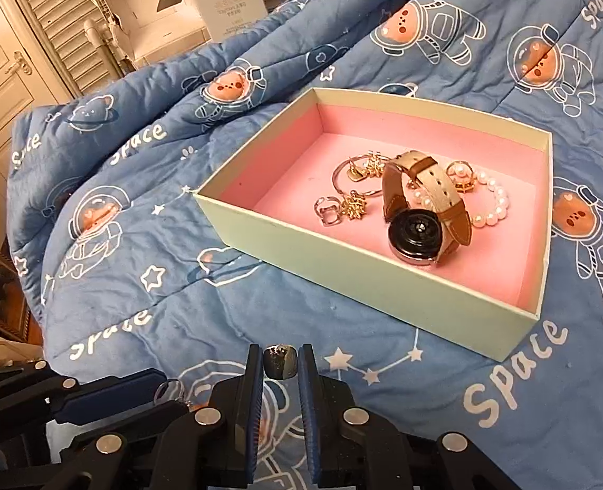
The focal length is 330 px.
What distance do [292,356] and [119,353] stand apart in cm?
13.7

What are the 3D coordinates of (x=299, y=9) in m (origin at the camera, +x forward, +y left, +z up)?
(0.347, -0.004, 0.313)

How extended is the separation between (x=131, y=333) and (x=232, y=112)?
0.826ft

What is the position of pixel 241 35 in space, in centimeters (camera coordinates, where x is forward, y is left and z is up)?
(33.3, 6.8, 25.9)

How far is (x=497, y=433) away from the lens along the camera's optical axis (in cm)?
11.2

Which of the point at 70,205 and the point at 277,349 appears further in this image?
the point at 70,205

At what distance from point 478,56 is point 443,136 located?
0.386 ft

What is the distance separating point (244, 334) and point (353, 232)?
0.312 feet

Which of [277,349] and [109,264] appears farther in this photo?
[109,264]

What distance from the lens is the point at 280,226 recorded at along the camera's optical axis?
0.162m

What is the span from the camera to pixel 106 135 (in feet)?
0.988

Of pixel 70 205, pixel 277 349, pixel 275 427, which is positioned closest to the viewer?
pixel 277 349

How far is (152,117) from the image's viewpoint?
0.324 m

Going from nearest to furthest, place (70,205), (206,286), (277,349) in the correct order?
1. (277,349)
2. (206,286)
3. (70,205)

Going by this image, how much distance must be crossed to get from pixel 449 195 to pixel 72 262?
30.1cm

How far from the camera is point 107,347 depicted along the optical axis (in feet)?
0.609

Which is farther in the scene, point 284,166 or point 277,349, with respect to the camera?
point 284,166

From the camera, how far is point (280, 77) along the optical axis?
1.044 ft

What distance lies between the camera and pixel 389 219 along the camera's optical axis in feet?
0.663

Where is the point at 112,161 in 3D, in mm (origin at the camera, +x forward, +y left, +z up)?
(312, 209, 98)

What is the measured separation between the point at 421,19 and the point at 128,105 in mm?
316

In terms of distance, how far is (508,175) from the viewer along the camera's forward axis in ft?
0.690

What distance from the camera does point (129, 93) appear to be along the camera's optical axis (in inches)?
11.62
